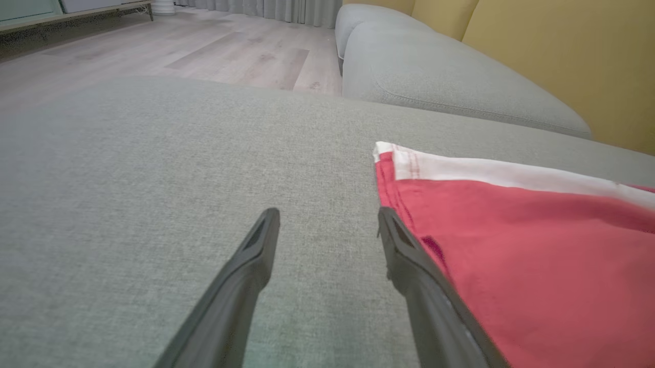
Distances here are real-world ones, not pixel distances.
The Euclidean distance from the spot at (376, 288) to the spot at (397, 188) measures 74 mm.
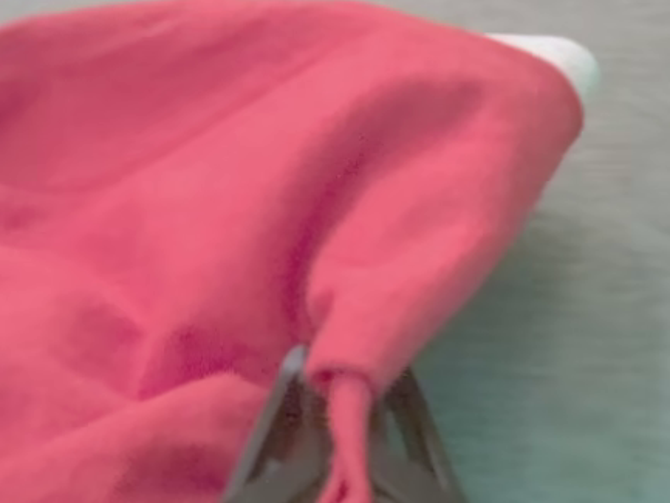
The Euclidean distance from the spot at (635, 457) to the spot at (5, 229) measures 111 mm.
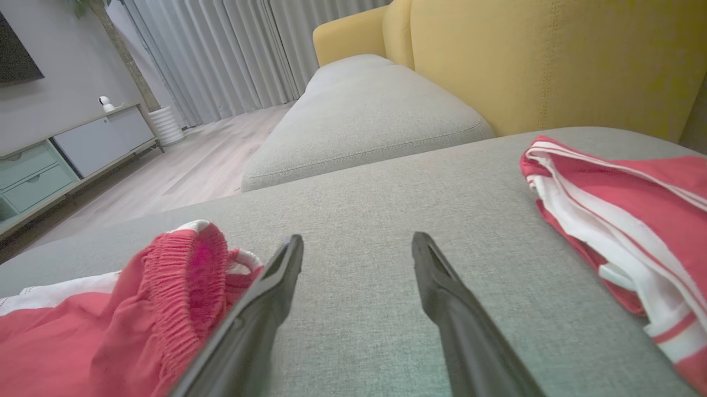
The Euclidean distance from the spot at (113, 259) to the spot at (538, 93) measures 678 mm.
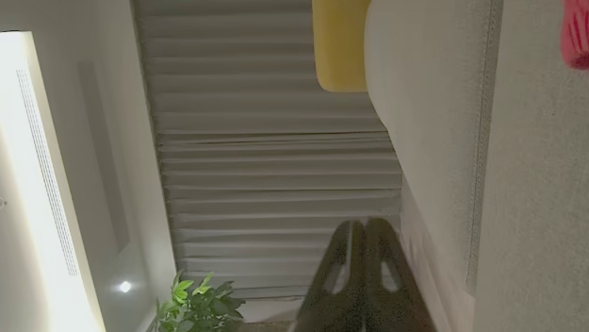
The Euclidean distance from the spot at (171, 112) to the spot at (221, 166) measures 572 mm.
